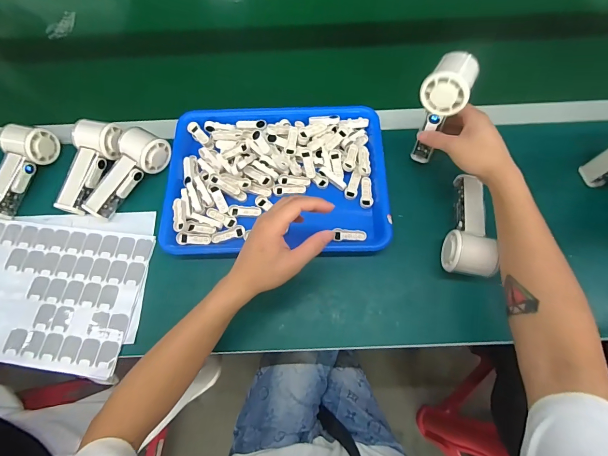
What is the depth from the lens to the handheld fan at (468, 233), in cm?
45.5
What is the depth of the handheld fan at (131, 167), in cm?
50.4
